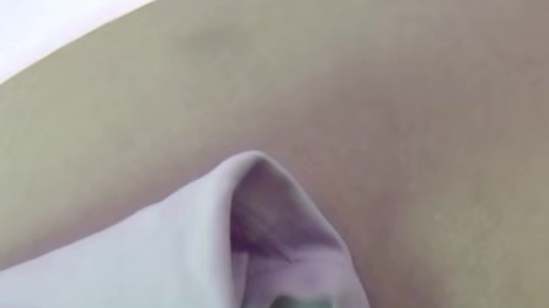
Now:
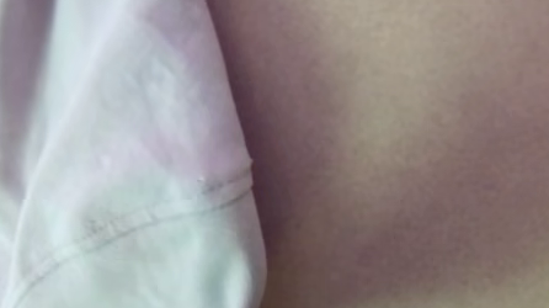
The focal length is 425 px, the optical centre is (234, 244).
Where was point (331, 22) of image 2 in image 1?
out of view
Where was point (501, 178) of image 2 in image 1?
out of view
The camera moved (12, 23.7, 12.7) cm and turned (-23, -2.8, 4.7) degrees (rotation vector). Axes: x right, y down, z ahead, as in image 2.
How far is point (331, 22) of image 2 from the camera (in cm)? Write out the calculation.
Same point in image 1: out of view, so can't triangulate
Depth ≈ 8.5 cm
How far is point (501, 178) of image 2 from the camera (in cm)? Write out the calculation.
Same point in image 1: out of view, so can't triangulate
Depth ≈ 8.3 cm
